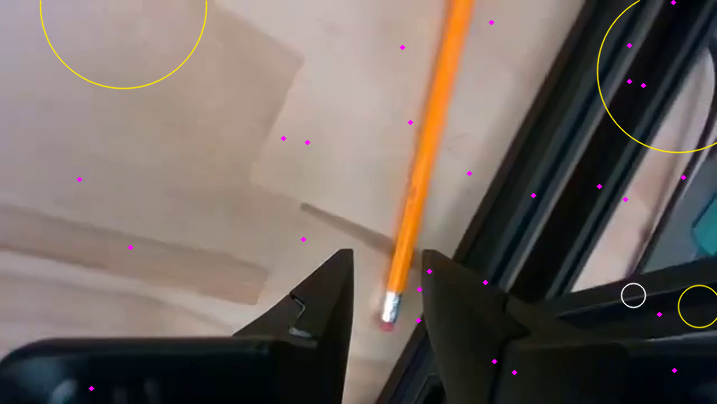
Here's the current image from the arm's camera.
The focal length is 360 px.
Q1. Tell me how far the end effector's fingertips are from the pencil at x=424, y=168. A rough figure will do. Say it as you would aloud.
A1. Two inches

